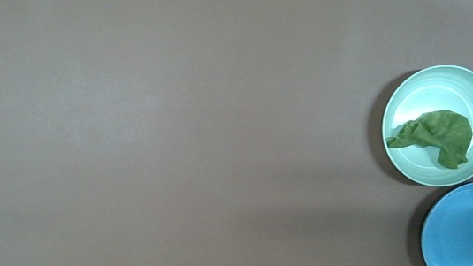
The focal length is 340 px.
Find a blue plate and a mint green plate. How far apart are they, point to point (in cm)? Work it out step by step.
Blue plate: at (458, 225), depth ≈ 59.6 cm
Mint green plate: at (434, 88), depth ≈ 57.5 cm
Offset across the image ≈ 24.2 cm
Depth offset = 59.6 - 57.5 = 2.1 cm
Total distance = √(offset across the image² + depth offset²) = √(24.2² + 2.1²) = 24.3 cm
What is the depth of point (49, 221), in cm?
58.9
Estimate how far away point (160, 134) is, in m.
0.580
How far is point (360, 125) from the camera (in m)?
0.584
